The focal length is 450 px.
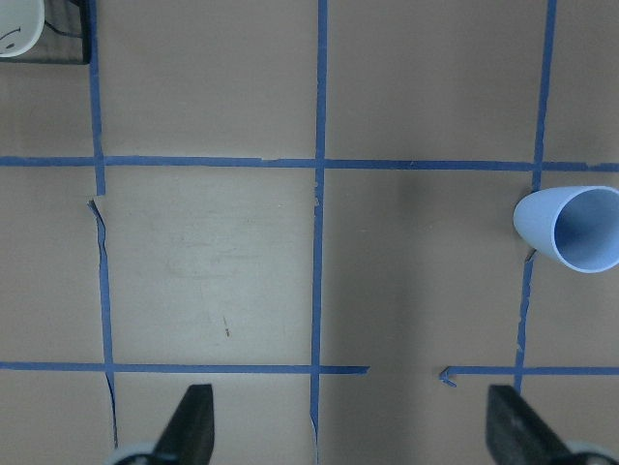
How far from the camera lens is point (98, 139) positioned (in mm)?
481

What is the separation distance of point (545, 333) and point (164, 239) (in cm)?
44.9

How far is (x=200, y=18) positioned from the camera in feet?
1.524

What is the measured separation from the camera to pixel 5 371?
51.8 centimetres

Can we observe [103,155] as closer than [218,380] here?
Yes

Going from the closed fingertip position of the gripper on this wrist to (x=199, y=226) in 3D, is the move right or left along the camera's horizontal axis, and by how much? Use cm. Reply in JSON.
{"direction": "left", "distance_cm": 13.7}

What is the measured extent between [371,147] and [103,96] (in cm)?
29.1

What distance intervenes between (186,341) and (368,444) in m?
0.249

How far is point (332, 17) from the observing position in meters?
0.466

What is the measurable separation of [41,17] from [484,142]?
0.446 metres

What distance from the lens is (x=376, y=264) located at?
19.95 inches

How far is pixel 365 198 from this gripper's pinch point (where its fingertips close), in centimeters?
35.2

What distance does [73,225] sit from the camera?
1.620 ft

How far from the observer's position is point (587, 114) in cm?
48.6

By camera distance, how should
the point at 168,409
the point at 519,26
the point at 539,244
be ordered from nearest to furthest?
the point at 539,244 → the point at 519,26 → the point at 168,409

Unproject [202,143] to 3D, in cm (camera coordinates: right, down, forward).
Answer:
(-11.8, -9.7, 48.4)

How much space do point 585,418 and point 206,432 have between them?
0.564 m

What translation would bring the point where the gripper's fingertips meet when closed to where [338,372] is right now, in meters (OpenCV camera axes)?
(0.019, 0.104, 0.365)

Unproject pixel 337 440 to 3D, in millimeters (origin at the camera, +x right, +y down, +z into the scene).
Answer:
(30, 246, 537)

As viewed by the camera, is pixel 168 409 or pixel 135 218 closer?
pixel 135 218

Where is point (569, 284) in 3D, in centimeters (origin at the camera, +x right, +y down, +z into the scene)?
(29.5, 5.7, 51.4)

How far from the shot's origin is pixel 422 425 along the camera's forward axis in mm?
536

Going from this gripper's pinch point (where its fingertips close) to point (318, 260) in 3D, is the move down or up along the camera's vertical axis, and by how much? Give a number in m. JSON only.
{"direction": "up", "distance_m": 0.028}

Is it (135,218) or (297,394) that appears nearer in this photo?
(135,218)

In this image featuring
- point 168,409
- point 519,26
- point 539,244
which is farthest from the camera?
point 168,409

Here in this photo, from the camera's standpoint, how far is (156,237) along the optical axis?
49.8 centimetres

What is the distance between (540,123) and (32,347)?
0.622 m
